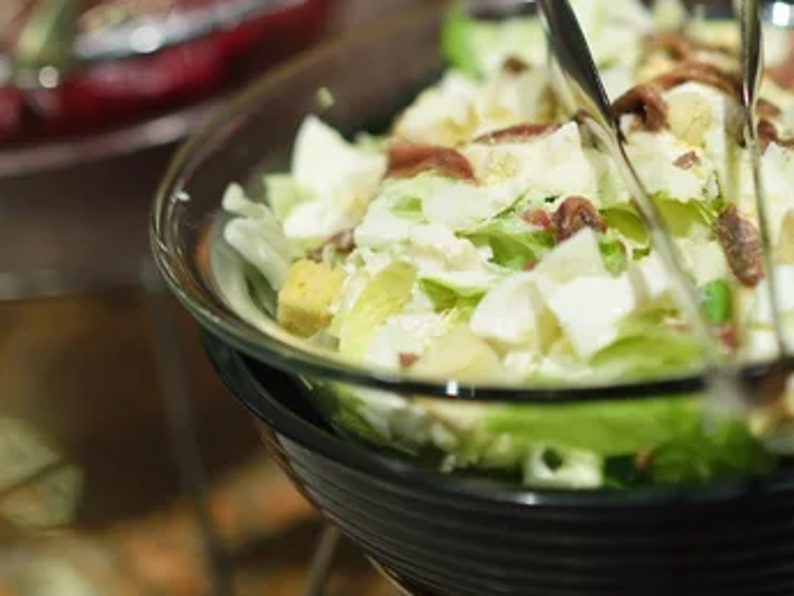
Q: For this image, determine the depth of the metal serving tong near (645,205). Measure in cm.
A: About 91.8 centimetres.
Q: If you stretched a string from the bacon bit near (426,159) straight to the metal salad server near (749,93), how long would it be (cm)?
A: About 11.3 centimetres.
Q: The stainless steel utensil handle near (58,3) is how far from the camera (cm)?
A: About 130.3 centimetres.
Q: i need the depth for the metal salad server near (749,93)
Measure in cm.
A: About 98.7 centimetres.
Q: I'd like the distance from the camera to the bacon bit near (426,159). Measure in cm.
A: About 101.2 centimetres.
